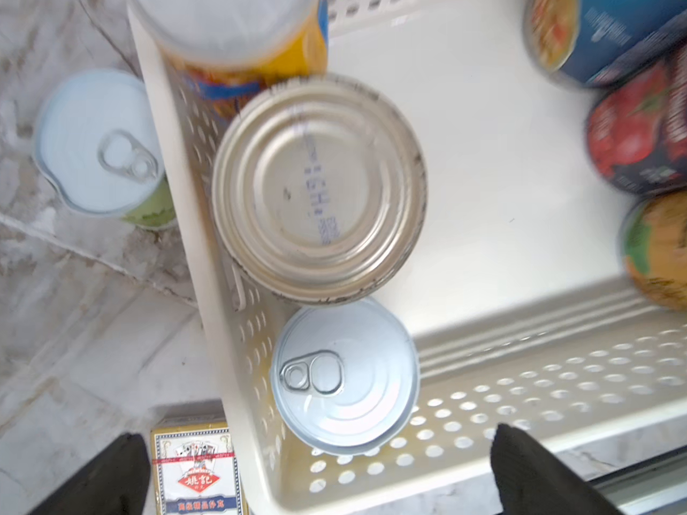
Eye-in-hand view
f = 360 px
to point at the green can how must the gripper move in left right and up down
12 cm left, 5 cm up
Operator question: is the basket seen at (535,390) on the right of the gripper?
yes
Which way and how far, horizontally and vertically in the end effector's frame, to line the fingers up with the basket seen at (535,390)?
12 cm right, 7 cm down
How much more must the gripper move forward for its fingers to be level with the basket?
8 cm
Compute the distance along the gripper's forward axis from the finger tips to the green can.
13 cm
